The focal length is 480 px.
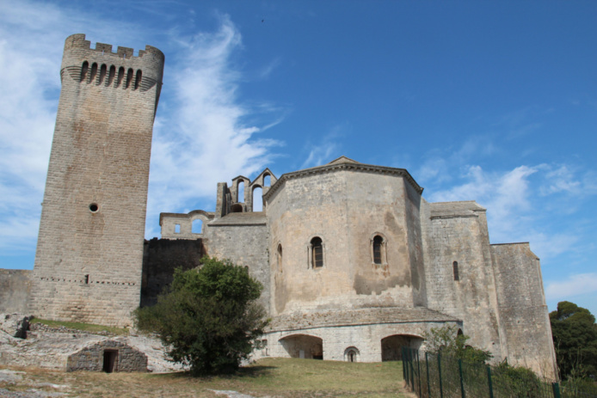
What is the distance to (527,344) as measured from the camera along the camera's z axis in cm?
2456

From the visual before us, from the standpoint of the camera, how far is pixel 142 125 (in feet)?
84.1

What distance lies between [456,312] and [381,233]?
601cm

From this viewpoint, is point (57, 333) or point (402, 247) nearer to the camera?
point (57, 333)

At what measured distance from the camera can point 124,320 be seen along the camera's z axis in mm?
22172

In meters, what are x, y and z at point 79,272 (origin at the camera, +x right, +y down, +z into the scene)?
(-10.14, 3.39, 22.36)

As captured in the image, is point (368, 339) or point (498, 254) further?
point (498, 254)

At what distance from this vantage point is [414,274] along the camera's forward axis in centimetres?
2384

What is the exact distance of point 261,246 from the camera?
88.9 ft

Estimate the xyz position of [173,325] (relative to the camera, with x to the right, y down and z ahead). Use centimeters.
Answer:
(-407, 411, 1570)

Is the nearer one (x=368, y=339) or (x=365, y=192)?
(x=368, y=339)

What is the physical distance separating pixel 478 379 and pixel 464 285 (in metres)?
17.4

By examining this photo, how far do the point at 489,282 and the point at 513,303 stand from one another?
1.61 metres

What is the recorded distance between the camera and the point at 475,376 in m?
9.16

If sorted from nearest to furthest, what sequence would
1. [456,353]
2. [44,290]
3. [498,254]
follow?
[456,353] → [44,290] → [498,254]

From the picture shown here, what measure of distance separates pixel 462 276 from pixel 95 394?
19296mm

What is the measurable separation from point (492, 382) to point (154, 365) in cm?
1301

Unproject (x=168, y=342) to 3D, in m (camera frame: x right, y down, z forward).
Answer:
(-4.36, 4.81, 16.16)

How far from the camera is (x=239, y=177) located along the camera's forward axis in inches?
1495

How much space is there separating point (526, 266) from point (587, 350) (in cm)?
1836

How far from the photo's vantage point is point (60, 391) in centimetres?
1225

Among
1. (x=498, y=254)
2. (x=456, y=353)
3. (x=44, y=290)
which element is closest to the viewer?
(x=456, y=353)

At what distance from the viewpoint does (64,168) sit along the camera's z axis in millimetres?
23688
